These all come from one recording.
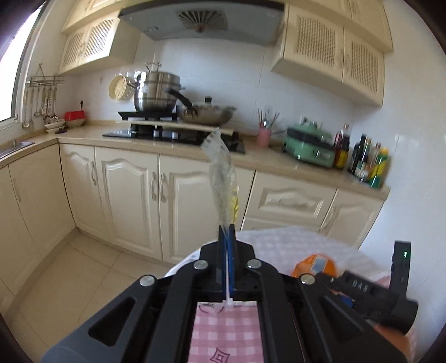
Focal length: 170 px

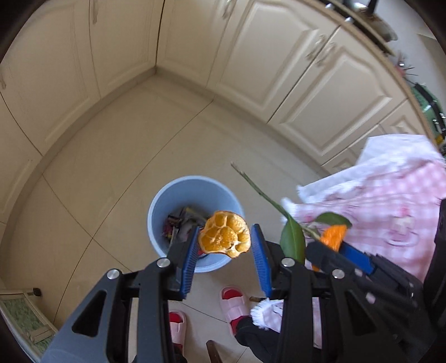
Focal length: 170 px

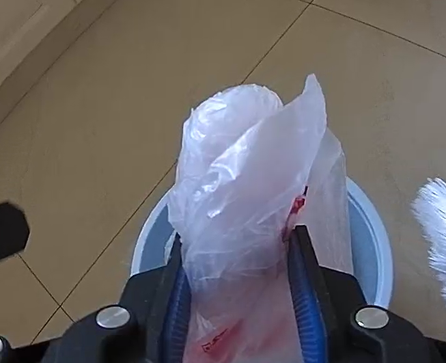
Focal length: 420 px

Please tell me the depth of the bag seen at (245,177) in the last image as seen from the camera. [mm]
In camera coordinates, the bag seen at (245,177) in the last image has a depth of 103 millimetres.
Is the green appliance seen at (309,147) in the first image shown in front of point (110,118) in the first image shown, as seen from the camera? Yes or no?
Yes
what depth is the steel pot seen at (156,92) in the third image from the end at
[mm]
The steel pot seen at (156,92) in the third image from the end sits 799 millimetres from the camera.
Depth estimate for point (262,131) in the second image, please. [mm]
The z-distance from the camera to point (262,131) in the second image is 968 millimetres.
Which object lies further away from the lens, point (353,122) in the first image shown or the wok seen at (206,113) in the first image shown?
Between point (353,122) in the first image shown and the wok seen at (206,113) in the first image shown, the more distant from the lens is point (353,122) in the first image shown.
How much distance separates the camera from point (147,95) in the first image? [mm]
Looking through the camera, point (147,95) in the first image is about 793 millimetres away.
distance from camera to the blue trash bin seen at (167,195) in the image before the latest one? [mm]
The distance between the lens and the blue trash bin seen at (167,195) in the image before the latest one is 449 millimetres.
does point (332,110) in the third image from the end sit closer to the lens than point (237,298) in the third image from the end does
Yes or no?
No
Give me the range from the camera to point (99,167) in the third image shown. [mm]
The photo places point (99,167) in the third image shown at a depth of 808 millimetres.
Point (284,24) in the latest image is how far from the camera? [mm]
From where the picture was taken, point (284,24) in the latest image is about 839 millimetres away.
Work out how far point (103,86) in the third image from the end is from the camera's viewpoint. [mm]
Seen from the camera, point (103,86) in the third image from the end lies at a depth of 1062 millimetres.
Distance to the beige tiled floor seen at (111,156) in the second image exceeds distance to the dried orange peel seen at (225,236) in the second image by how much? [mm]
Along the optical axis, the beige tiled floor seen at (111,156) in the second image lies beyond the dried orange peel seen at (225,236) in the second image by 535 millimetres.
